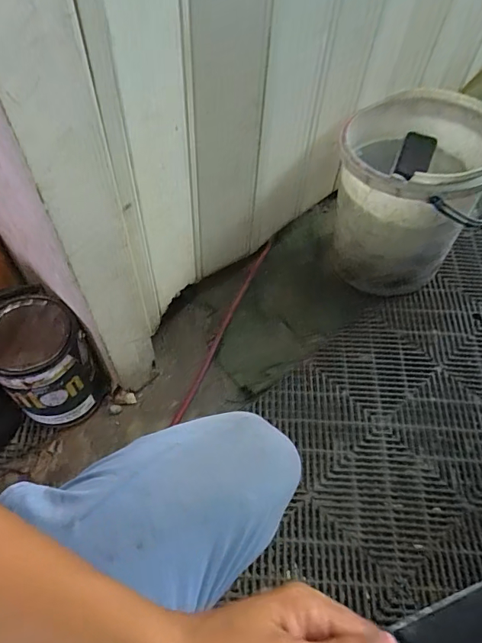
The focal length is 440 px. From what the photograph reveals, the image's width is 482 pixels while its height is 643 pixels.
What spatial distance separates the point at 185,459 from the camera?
17.61 inches

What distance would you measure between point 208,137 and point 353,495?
662mm

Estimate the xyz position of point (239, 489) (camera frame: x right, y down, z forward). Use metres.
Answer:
(-0.002, 0.175, 0.439)

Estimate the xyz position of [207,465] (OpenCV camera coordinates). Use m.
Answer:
(-0.036, 0.152, 0.445)

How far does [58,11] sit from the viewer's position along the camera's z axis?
1.286ft

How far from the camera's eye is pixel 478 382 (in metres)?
0.93

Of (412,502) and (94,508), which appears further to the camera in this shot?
(412,502)

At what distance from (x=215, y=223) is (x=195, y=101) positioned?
254 mm

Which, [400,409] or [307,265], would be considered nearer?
[400,409]

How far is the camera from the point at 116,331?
2.336 ft

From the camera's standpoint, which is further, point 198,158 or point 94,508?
point 198,158

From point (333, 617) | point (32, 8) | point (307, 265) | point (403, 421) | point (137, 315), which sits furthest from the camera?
point (307, 265)

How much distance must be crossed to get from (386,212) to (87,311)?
57.5 cm

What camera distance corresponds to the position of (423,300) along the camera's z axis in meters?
1.04

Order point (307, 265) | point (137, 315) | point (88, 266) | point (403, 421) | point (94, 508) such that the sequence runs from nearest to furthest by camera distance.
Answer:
point (94, 508)
point (88, 266)
point (137, 315)
point (403, 421)
point (307, 265)

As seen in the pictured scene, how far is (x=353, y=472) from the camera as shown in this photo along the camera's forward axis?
2.656ft

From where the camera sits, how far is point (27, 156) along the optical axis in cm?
43.9

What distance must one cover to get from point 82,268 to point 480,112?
830 mm

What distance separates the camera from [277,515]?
468 millimetres

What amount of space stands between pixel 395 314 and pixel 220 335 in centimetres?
39.8

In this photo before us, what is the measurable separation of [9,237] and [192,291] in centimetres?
42.4

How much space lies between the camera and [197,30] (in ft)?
1.99

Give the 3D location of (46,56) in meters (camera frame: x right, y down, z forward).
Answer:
(-0.174, -0.231, 0.407)
